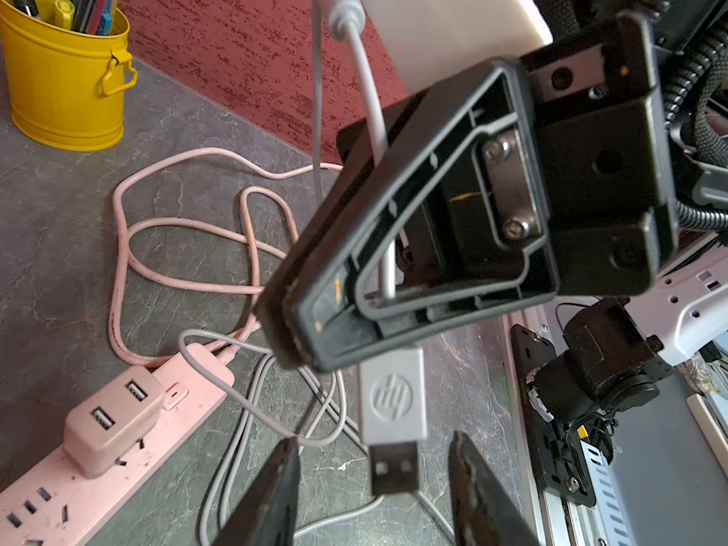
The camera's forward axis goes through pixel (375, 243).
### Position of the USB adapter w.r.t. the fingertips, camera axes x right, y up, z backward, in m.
(-0.131, -0.032, -0.089)

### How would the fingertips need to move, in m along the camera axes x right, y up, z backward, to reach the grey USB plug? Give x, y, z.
(0.004, 0.016, 0.010)

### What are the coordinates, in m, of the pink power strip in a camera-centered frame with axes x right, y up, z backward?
(-0.156, -0.123, -0.195)

